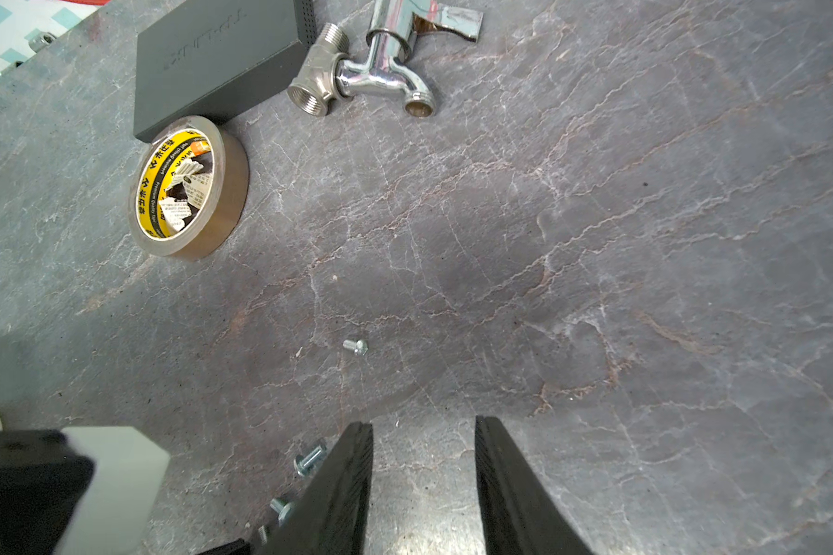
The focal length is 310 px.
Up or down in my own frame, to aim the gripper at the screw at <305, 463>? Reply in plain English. Shift down.
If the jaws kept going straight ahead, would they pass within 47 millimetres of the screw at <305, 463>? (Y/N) N.
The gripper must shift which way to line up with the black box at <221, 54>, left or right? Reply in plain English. From what I can see, left.
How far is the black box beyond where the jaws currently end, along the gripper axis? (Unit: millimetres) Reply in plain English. 211 millimetres forward.
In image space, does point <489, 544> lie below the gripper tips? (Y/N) Y.
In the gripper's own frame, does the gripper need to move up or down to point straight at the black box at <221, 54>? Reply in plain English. The gripper should go up.
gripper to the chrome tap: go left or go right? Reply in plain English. Left!
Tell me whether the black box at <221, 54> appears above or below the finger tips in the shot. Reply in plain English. The black box at <221, 54> appears above the finger tips in the shot.
